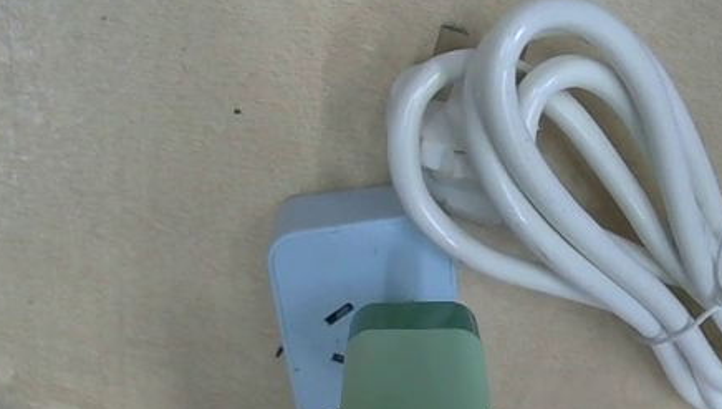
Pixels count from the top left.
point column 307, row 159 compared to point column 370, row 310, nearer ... Point column 370, row 310
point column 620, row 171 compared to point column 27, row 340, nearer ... Point column 620, row 171
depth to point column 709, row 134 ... 7.5 inches
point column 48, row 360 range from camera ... 8.0 inches
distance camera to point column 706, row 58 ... 7.2 inches
